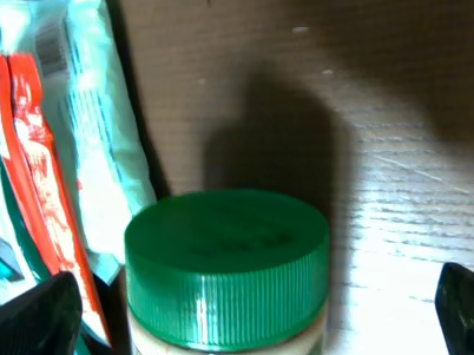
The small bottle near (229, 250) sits 1.5 cm from the gripper's fingertips.
